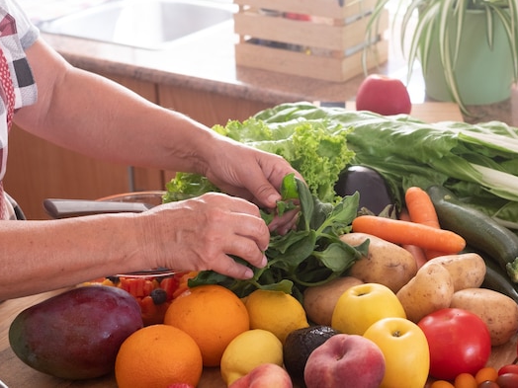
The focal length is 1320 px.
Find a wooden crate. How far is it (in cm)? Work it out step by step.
Location: (306, 36)
Edge pixels: (235, 18), (388, 47)
Span in pixels = √((388 - 235)² + (47 - 18)²) = 156 px
Physical span ≈ 25.8 cm
Distance = focal length × physical span / span in pixels = 1320 × 25.8 / 156 = 218.3 cm
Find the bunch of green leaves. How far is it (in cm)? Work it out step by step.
Location: (287, 143)
Edge pixels: (168, 183), (346, 145)
Span in pixels = √((346 - 168)² + (183 - 145)²) = 182 px
Physical span ≈ 21.4 cm
Distance = focal length × physical span / span in pixels = 1320 × 21.4 / 182 = 155.2 cm
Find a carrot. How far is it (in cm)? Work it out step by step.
Location: (409, 233)
Edge pixels: (353, 221), (464, 245)
Span in pixels = √((464 - 353)² + (245 - 221)²) = 114 px
Physical span ≈ 12.7 cm
Distance = focal length × physical span / span in pixels = 1320 × 12.7 / 114 = 147.1 cm
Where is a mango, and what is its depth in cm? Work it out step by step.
Location: (75, 332)
Edge pixels: (13, 349), (139, 312)
Span in pixels = √((139 - 13)² + (349 - 312)²) = 131 px
Physical span ≈ 13.0 cm
Distance = focal length × physical span / span in pixels = 1320 × 13.0 / 131 = 131.0 cm
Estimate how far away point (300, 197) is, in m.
1.400
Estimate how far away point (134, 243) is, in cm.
130.5
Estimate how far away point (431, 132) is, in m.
1.599
